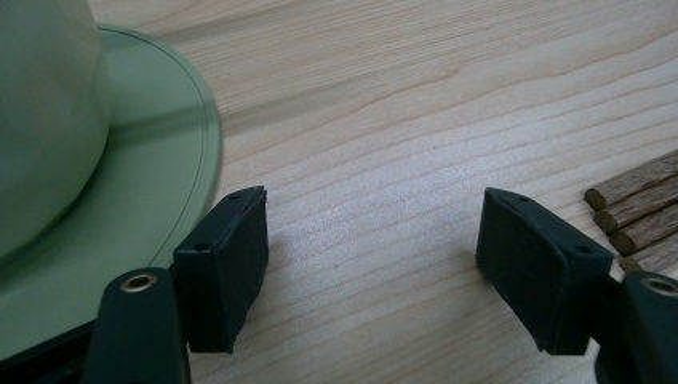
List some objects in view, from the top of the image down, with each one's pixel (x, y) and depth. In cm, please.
- green round saucer: [155, 176], 11.5 cm
- brown wooden stick coaster: [618, 188], 11.2 cm

